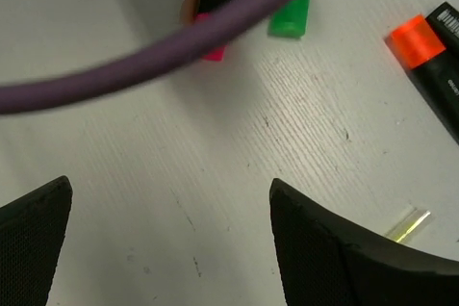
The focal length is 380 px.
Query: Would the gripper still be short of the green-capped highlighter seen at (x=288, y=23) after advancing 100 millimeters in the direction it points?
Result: Yes.
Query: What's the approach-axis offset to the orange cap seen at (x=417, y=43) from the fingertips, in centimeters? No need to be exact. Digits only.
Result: 15
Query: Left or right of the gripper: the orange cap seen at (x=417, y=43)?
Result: right
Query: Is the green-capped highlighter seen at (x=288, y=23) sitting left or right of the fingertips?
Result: right
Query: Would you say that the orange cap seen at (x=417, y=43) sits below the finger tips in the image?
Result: No.
